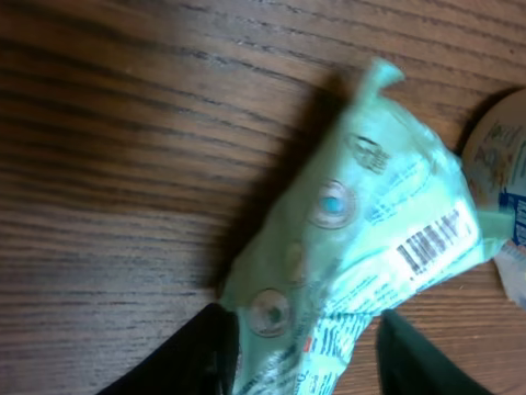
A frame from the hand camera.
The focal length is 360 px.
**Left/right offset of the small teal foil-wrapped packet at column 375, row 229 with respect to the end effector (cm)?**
right by 2.1 centimeters

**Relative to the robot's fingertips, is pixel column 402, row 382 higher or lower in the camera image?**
lower

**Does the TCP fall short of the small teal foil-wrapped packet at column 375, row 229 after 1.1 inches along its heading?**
no

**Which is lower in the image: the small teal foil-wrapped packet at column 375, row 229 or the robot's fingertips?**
the robot's fingertips

